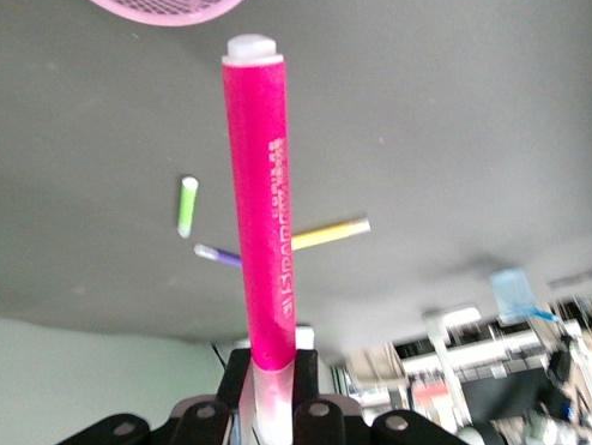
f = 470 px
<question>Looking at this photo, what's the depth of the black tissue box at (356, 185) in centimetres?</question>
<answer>I'd need a view that shows the black tissue box, and this one doesn't.</answer>
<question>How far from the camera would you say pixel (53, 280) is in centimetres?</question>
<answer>73 cm</answer>
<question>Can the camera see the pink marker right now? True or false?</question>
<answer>true</answer>
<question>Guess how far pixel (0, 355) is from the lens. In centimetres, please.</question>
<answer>83 cm</answer>
